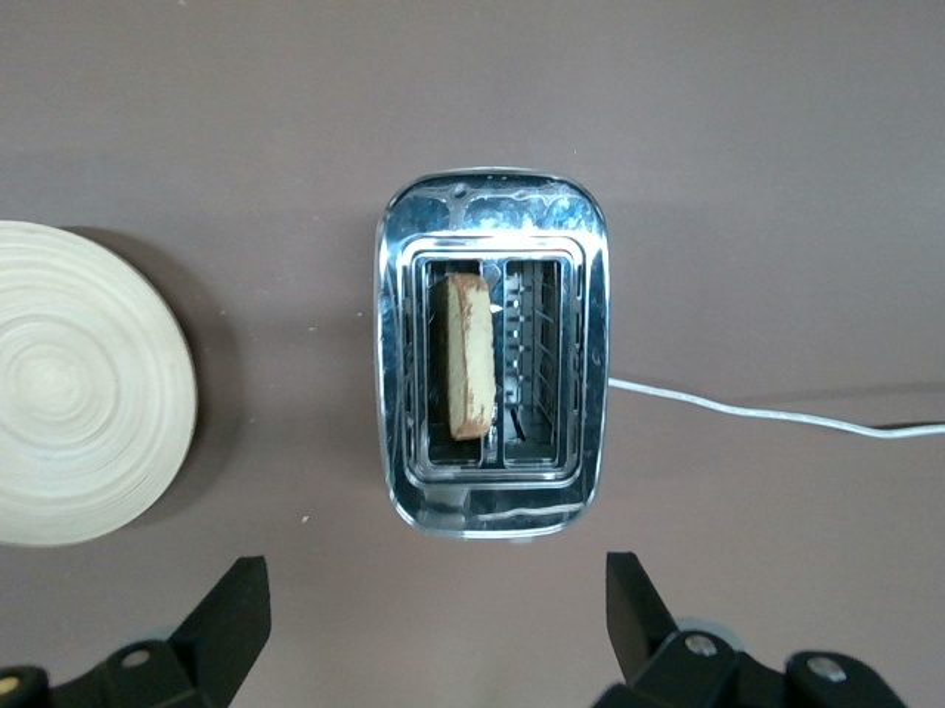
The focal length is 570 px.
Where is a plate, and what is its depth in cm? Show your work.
Position in the image: (96, 368)
Edges: (98, 245), (98, 536)
Size in the image = 536 - 245 = 291 px
Physical size ≈ 28.1 cm
Depth = focal length * physical size / size in the image = 570 * 28.1 / 291 = 55.0 cm
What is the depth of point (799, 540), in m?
0.600
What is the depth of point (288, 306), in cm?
54.6
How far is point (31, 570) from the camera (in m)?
0.588
